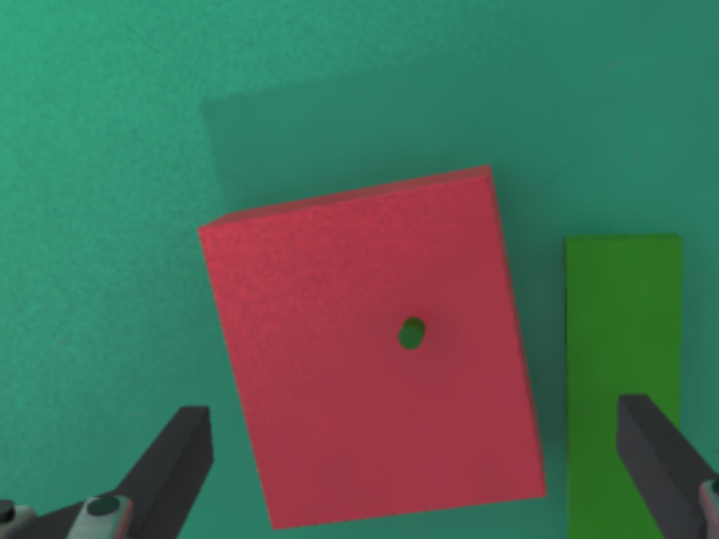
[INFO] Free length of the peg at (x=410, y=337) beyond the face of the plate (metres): 0.009 m
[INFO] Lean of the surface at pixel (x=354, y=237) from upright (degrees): 90°
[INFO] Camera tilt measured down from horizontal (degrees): 73°
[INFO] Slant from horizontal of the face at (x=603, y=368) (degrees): 0°
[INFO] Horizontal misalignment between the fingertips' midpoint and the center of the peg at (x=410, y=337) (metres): 0.008 m
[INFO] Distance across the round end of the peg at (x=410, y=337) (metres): 0.006 m
